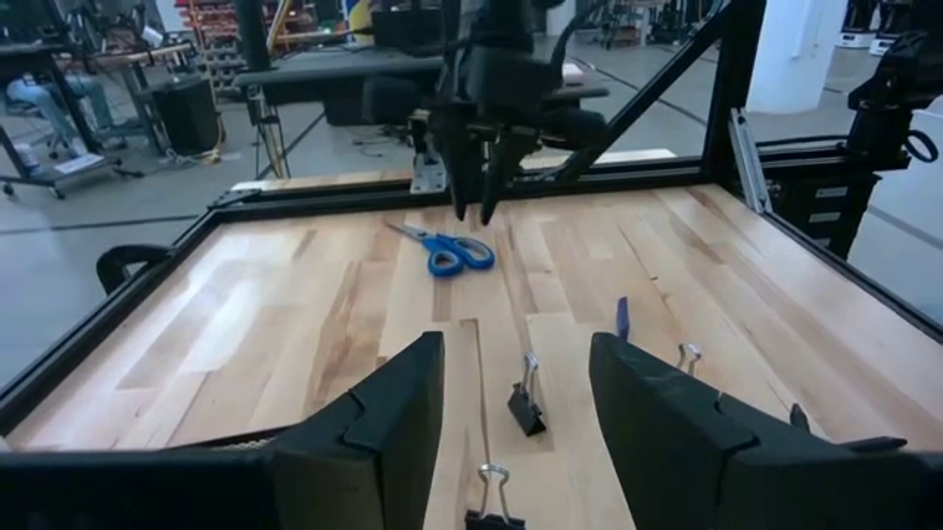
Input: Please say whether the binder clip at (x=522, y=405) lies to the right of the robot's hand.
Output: yes
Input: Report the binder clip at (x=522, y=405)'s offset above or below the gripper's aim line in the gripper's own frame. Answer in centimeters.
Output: In the tool frame, the vertical correction needed to align with the binder clip at (x=522, y=405) is 15.2 centimeters down.
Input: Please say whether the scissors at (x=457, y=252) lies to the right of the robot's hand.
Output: no
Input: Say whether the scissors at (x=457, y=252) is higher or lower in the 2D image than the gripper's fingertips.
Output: In the 2D image, the scissors at (x=457, y=252) appears higher than the gripper's fingertips.
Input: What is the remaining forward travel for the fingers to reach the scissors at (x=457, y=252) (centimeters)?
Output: Depth-wise, along the approach, the scissors at (x=457, y=252) lies in front of the fingers by 42.6 centimeters.
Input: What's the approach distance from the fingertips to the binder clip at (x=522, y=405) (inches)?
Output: The approach-axis offset between the TCP and the binder clip at (x=522, y=405) is 7.5 inches.
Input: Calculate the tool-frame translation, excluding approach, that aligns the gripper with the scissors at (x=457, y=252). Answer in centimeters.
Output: To center the scissors at (x=457, y=252) on the tool axis, the gripper moves 3.3 centimeters left and 11.3 centimeters down.
